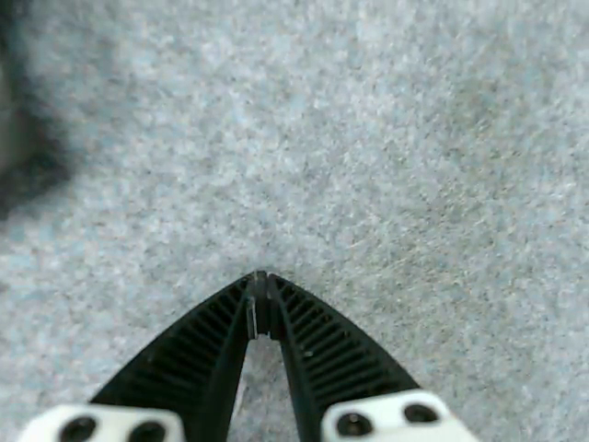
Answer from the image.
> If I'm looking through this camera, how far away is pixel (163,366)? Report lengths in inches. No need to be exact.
3 in
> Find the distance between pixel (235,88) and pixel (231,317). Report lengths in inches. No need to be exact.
2 in
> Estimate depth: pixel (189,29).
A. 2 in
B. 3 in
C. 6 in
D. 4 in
D. 4 in
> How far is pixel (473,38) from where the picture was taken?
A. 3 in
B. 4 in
B. 4 in
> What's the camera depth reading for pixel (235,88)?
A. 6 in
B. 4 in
B. 4 in
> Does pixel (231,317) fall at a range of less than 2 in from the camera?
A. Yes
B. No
B. No
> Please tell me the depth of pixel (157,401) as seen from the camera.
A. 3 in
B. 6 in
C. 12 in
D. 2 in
A. 3 in
